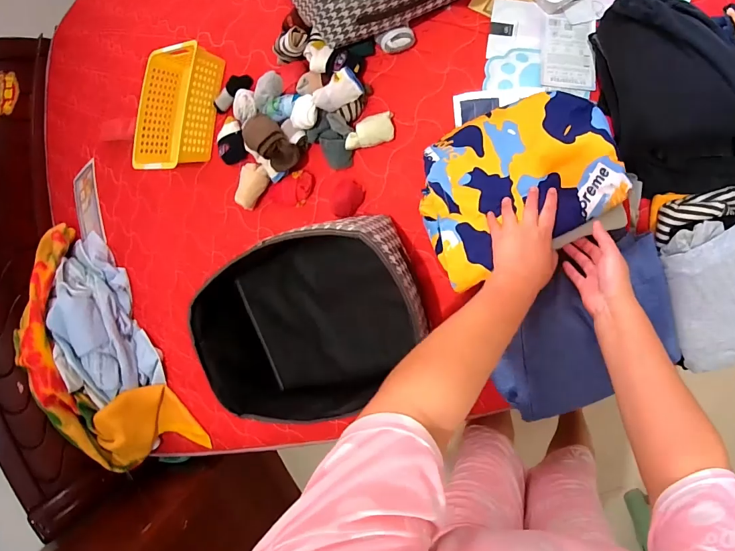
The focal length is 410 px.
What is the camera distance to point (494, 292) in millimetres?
440

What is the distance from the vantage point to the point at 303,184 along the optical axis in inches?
31.29

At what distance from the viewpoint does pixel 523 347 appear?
22.25 inches

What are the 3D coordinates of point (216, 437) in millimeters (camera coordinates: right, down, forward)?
(-481, 456, 1102)

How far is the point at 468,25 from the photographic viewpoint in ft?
2.102

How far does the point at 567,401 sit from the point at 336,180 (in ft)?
1.870

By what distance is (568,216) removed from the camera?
0.501m

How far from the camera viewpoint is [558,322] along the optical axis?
21.36 inches

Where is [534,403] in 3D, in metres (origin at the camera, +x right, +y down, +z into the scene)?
(0.241, 0.195, 0.558)

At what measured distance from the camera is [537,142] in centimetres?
54.7

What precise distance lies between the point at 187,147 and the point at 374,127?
1.373 ft

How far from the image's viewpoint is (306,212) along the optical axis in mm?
824

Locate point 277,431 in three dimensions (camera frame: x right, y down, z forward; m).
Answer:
(-0.256, 0.389, 0.997)

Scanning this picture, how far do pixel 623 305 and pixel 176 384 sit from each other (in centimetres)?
117.8

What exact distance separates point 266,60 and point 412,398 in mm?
767

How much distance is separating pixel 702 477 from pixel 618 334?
19.1cm

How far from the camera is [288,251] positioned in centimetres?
86.1

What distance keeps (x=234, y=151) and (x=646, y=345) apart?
83.3 centimetres
